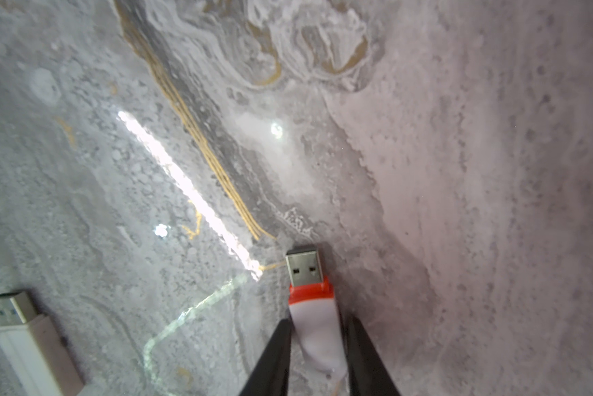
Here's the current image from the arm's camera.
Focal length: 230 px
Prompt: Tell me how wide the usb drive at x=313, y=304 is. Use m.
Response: It's about 0.018 m across.

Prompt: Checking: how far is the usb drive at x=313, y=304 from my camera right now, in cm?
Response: That's 8.4 cm.

